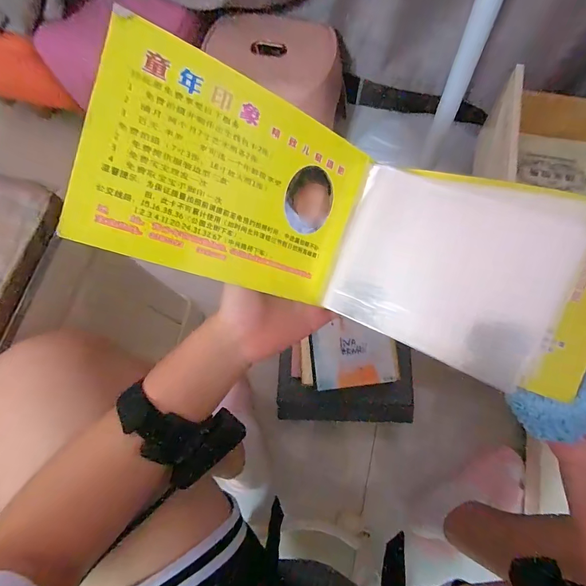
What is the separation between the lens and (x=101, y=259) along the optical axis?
1.404 feet

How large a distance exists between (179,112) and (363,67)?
76.2cm

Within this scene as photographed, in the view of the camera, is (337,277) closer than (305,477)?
Yes

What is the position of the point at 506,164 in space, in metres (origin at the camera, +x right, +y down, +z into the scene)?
(0.355, -0.212, 0.540)

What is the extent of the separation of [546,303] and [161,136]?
25.2 centimetres

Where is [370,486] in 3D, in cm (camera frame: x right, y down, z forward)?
(15.4, 37.4, 62.5)

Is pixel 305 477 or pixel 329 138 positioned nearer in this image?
pixel 329 138

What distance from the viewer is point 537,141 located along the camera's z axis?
676 mm

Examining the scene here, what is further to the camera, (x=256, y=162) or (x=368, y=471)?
(x=368, y=471)

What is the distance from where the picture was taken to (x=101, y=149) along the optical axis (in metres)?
0.197

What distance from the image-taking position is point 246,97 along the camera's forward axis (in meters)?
0.218

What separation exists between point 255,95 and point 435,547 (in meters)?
0.719

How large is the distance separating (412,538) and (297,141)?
679 millimetres

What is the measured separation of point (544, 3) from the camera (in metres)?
0.592

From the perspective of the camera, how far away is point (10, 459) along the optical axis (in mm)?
311

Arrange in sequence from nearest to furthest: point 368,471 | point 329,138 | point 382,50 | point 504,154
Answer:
point 329,138
point 504,154
point 368,471
point 382,50

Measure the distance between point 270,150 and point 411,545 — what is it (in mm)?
682

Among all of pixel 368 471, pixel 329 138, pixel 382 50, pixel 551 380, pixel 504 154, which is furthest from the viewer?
pixel 382 50

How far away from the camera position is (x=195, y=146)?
0.212 meters

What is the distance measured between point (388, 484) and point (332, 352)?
0.994 feet

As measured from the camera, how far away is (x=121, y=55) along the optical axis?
19.3cm

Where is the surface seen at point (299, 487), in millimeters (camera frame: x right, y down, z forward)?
(17, 380, 641)

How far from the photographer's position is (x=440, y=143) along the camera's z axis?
27.23 inches
